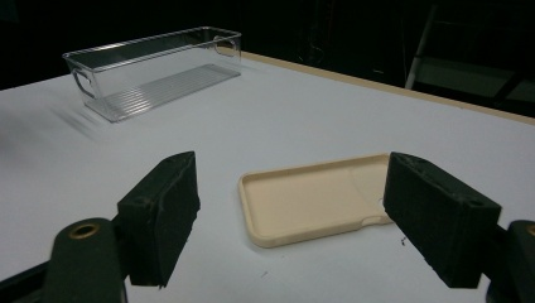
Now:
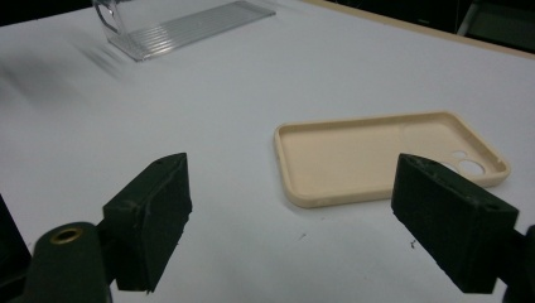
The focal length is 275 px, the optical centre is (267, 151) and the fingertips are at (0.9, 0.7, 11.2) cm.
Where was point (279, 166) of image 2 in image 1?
[243, 211]
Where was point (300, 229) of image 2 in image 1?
[263, 267]
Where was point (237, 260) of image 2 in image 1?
[204, 302]
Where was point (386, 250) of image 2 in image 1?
[341, 280]
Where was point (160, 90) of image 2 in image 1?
[134, 148]
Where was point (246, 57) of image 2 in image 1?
[214, 114]
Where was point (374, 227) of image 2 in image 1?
[329, 260]
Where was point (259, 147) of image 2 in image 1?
[224, 195]
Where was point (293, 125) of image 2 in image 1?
[255, 174]
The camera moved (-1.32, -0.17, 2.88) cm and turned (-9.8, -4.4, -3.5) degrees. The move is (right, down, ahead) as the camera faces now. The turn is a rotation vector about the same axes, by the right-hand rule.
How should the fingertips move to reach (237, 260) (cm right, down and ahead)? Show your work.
Same point in image 1: (204, 302)
Lens distortion: small
Corrected for the turn = (204, 302) rotated by (9.8, 4.4, 3.5) degrees = (223, 241)
Disparity in y = 241 − 260 = -19 px
Pixels from centre = 241 − 151 = 90 px
Depth = (focal length × move down − pixels from centre × move ahead) ÷ disparity = (275 × (-0.17) − 90 × 2.88) ÷ (-19) = (-46.75 − 259.2) ÷ (-19) = -305.95 ÷ (-19) = 16.1 cm
Right of the camera = (x − centre x) × depth ÷ focal length = (237 − 267) × 16.1 ÷ 275 = -1.8 cm
Down from the camera = (y − centre y) × depth ÷ focal length = (260 − 151) × 16.1 ÷ 275 = 6.4 cm
From the fingertips = (right, down, depth) − fingertips = (-1.8, 6.4, 16.1) − (0.9, 0.7, 11.2) = (-2.7, 5.7, 4.9) cm
Would closing now pinch that exact spot? no
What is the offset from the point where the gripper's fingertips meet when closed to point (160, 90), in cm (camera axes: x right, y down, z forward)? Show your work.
Same point in image 1: (134, 148)
Lens distortion: small
Corrected for the turn = (134, 148) rotated by (9.8, 4.4, 3.5) degrees = (159, 94)
Disparity in y = 94 − 90 = 4 px, too small to triangulate
Depth by eye ≈ 29.2 cm
Right of the camera = (x − centre x) × depth ÷ focal length = (160 − 267) × 29.2 ÷ 275 = -11.4 cm
Down from the camera = (y − centre y) × depth ÷ focal length = (90 − 151) × 29.2 ÷ 275 = -6.5 cm
From the fingertips = (right, down, depth) − fingertips = (-11.4, -6.5, 29.2) − (0.9, 0.7, 11.2) = (-12.3, -7.2, 18.0) cm
Would closing now pinch that exact spot? no
